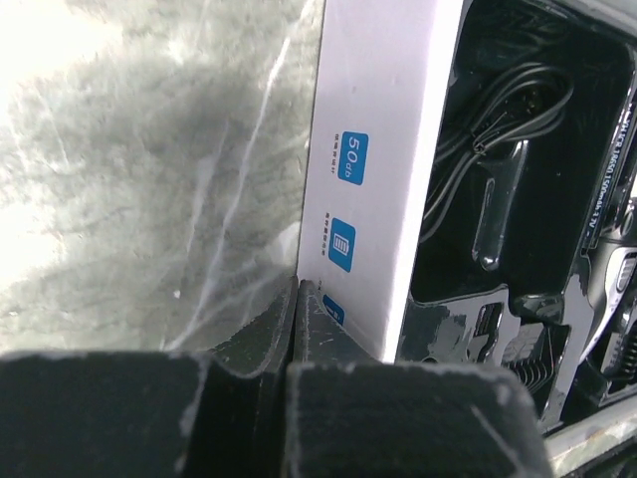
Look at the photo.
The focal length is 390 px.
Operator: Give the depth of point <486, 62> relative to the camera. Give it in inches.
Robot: 6.1
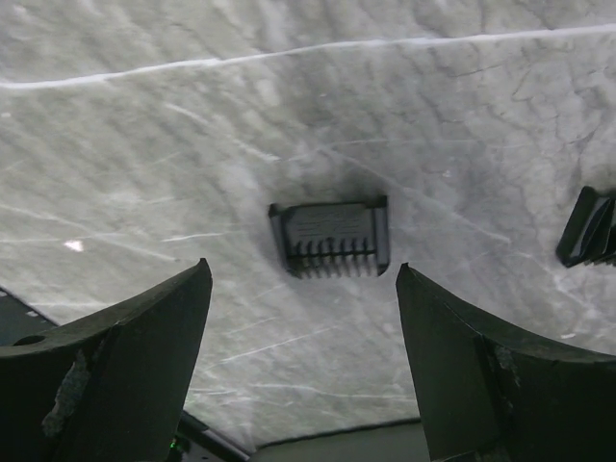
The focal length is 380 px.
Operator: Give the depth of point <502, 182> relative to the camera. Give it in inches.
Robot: 5.8
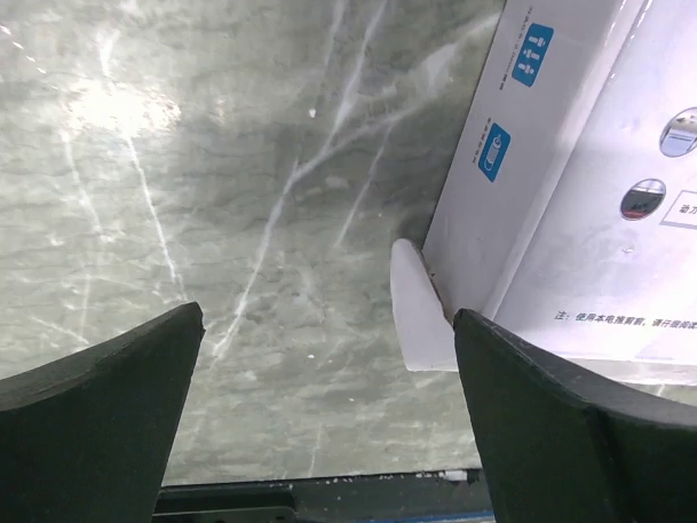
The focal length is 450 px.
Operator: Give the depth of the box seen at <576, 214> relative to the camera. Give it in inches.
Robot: 5.1
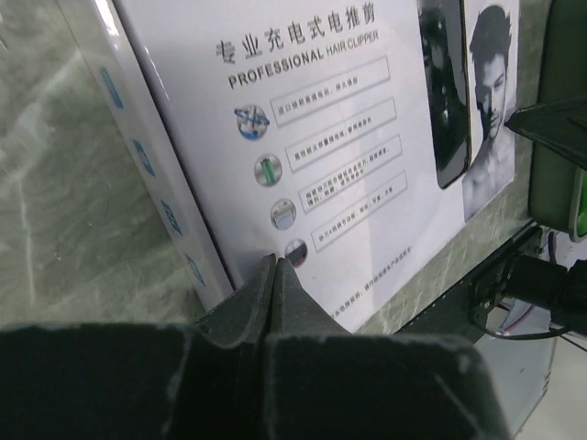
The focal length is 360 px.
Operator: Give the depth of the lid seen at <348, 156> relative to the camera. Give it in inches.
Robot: 7.0
